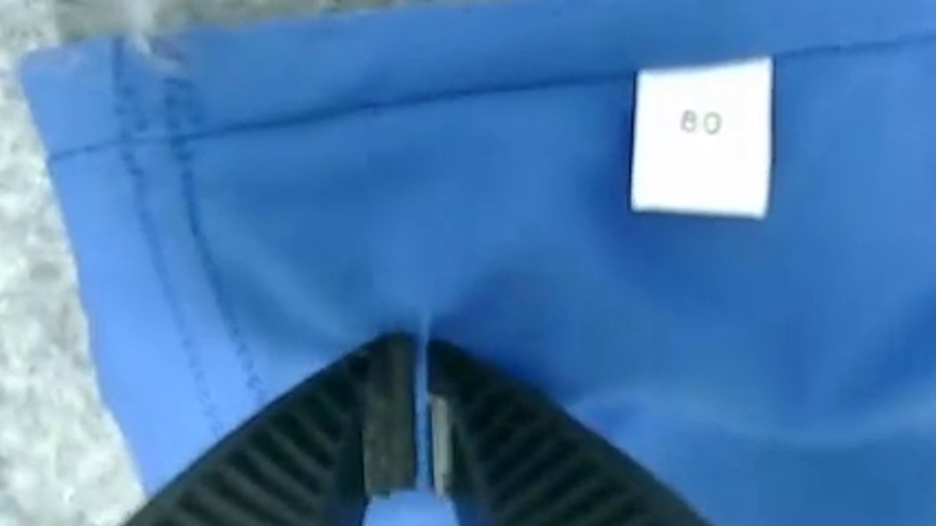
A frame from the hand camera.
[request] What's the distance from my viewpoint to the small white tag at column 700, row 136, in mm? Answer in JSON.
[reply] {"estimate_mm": 109}
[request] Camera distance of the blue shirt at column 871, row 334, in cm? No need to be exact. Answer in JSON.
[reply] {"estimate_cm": 12}
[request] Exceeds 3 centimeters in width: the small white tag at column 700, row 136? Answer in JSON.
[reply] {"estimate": false}
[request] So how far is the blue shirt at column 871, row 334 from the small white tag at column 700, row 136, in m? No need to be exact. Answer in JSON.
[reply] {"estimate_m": 0.03}
